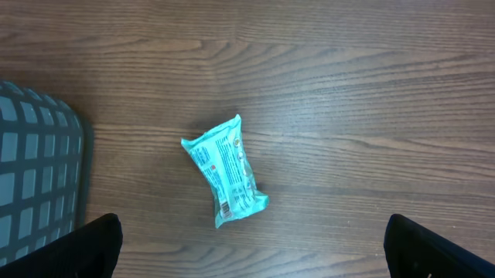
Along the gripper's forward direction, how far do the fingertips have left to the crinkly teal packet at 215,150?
About 0.207m.
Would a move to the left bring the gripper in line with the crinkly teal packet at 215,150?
Yes.
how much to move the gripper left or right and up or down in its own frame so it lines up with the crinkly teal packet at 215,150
0.042m left, then 0.080m down.
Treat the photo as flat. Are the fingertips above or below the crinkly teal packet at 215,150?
Below.
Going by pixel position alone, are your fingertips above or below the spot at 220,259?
Above.
